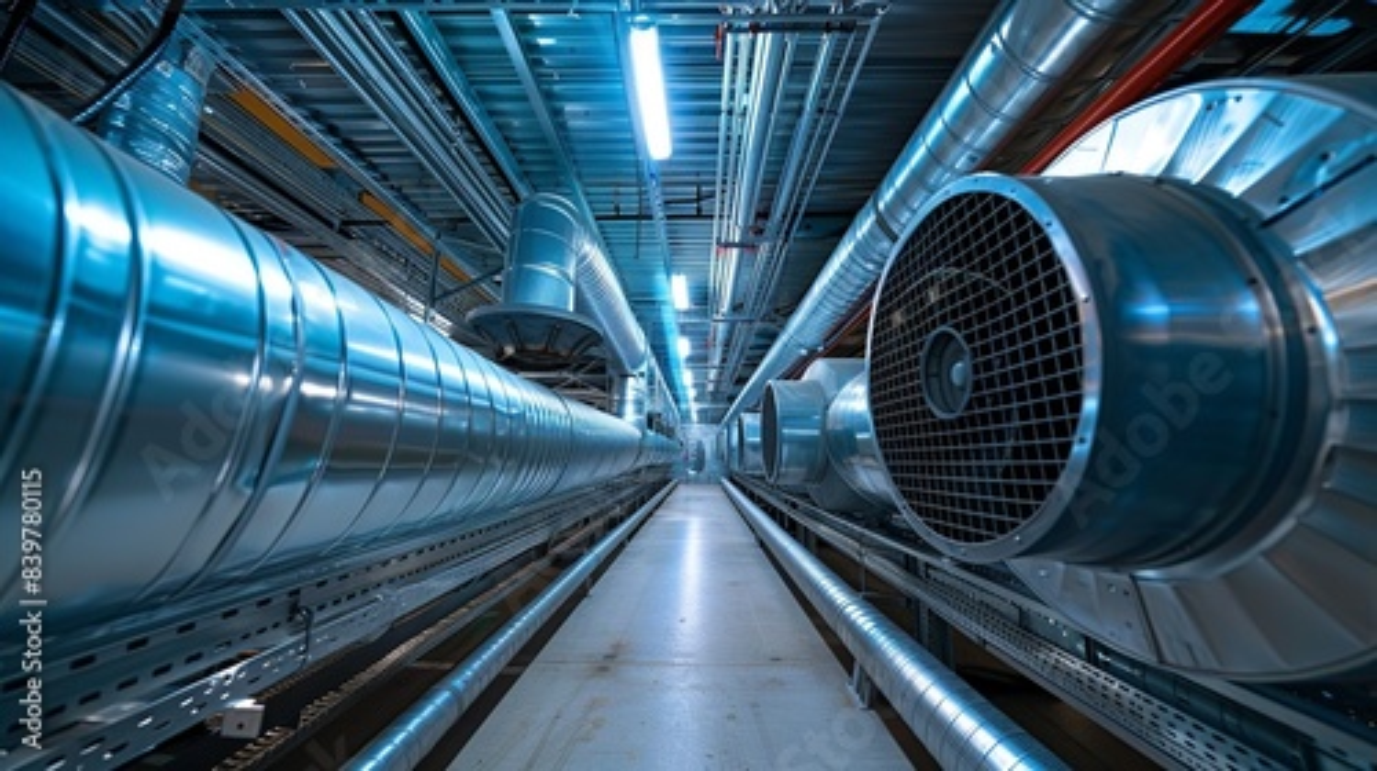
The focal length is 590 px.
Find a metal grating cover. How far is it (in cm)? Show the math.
Pixel: (976, 367)
Edges: (973, 543), (979, 194)
Span in the image = sqrt((979 - 973)^2 + (543 - 194)^2) = 349 px
Real span: about 90.0 cm
Depth = focal length * real span / span in the image = 590 * 90.0 / 349 = 152.1 cm
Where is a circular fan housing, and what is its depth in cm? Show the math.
Pixel: (1080, 370)
Edges: (871, 375), (1301, 359)
Span in the image = sqrt((1301 - 871)^2 + (375 - 359)^2) = 430 px
Real span: about 95.7 cm
Depth = focal length * real span / span in the image = 590 * 95.7 / 430 = 131.3 cm
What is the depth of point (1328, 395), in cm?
118.0
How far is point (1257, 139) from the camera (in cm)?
134.5
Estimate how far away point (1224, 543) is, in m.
1.312
